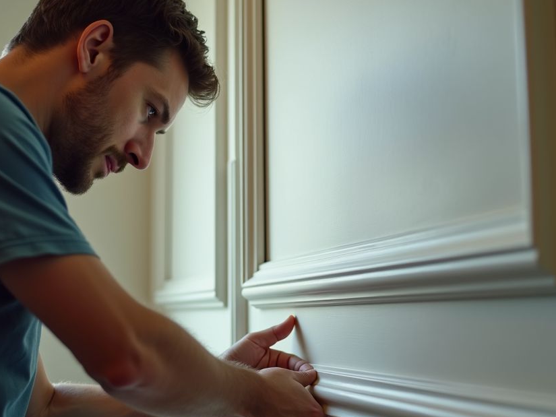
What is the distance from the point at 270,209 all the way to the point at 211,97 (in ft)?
0.72

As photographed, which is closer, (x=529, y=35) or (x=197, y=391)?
(x=529, y=35)

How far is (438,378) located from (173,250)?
3.44ft

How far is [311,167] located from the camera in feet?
3.10

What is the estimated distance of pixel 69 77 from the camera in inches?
36.5

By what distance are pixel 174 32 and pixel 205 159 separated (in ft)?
1.52

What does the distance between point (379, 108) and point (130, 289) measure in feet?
3.73

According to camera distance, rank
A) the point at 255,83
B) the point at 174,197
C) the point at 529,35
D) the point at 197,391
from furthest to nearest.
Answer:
the point at 174,197
the point at 255,83
the point at 197,391
the point at 529,35

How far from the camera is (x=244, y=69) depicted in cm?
115

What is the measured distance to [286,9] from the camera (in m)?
1.06

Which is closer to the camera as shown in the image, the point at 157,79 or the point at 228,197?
the point at 157,79

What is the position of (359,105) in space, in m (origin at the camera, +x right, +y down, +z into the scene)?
(0.10, -0.12, 0.82)

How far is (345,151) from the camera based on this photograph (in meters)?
0.85

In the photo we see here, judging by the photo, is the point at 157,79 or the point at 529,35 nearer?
the point at 529,35

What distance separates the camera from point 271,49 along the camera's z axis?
1.11 metres

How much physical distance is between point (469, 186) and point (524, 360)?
165mm

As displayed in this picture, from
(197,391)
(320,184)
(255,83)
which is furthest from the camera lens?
(255,83)

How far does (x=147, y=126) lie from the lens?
3.36 feet

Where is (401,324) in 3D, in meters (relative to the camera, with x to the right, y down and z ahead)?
(0.13, 0.12, 0.72)

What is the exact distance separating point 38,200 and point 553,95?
45 cm

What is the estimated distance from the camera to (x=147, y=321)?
0.65m

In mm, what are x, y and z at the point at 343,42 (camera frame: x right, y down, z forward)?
(83, -213, 869)

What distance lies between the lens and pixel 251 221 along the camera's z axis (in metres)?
1.10
